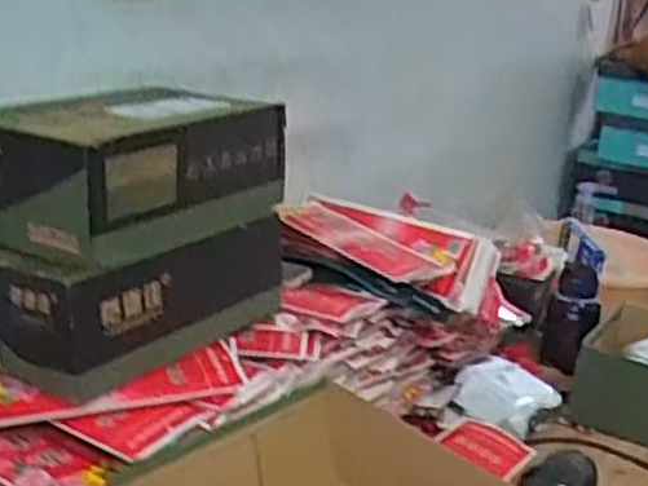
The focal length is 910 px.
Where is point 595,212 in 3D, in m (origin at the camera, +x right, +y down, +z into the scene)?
(0.777, -0.087, 2.589)

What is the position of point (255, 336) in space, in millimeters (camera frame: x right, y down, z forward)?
(-80, 109, 1059)

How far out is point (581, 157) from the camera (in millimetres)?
2431

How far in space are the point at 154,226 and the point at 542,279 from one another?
2.849 ft

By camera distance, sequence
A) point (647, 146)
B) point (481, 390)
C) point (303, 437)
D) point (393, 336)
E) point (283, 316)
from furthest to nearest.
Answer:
point (647, 146) → point (481, 390) → point (393, 336) → point (283, 316) → point (303, 437)

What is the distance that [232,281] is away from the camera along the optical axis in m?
1.038

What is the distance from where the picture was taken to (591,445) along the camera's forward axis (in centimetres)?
133.1

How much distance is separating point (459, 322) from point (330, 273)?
0.861 feet

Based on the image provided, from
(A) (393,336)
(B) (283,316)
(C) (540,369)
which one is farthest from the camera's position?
(C) (540,369)

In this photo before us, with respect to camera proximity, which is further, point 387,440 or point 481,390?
point 481,390

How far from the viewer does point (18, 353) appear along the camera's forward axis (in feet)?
2.934

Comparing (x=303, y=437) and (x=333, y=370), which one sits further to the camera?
(x=333, y=370)

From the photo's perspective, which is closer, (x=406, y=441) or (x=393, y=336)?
(x=406, y=441)

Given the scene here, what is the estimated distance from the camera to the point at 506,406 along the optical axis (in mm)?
1338

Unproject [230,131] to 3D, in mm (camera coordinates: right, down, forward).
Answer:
(-101, -121, 988)

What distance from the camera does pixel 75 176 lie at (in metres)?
0.833

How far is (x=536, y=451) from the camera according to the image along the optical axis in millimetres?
1294

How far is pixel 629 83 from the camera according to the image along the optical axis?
2.667 meters

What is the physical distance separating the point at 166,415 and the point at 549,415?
0.662 m

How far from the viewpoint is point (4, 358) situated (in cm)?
92.6

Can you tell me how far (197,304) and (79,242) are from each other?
0.609 feet

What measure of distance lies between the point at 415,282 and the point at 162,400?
18.02 inches

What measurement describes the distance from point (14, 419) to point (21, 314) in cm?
9.9
